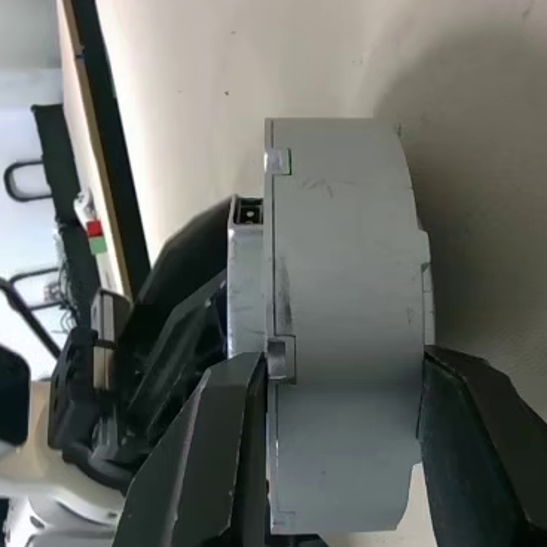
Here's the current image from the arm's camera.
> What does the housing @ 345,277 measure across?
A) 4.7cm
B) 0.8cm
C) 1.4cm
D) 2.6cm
D)
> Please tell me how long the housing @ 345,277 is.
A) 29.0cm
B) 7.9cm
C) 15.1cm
B)
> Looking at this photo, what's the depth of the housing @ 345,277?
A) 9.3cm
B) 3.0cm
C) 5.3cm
A)
